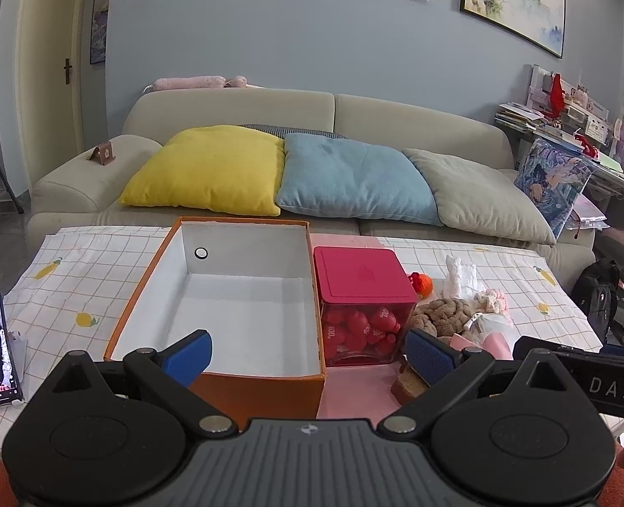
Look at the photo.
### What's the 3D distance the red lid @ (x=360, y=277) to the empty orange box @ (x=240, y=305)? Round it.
Just about 21 cm.

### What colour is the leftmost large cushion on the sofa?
Yellow

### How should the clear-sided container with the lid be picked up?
Grip its sides gently, keeping it upright

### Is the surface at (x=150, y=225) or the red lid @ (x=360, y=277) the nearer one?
The red lid @ (x=360, y=277) is closest.

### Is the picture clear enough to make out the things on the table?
Yes, the table is evenly lit and most things on it look reasonably sharp.

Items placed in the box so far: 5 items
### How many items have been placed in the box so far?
5 items

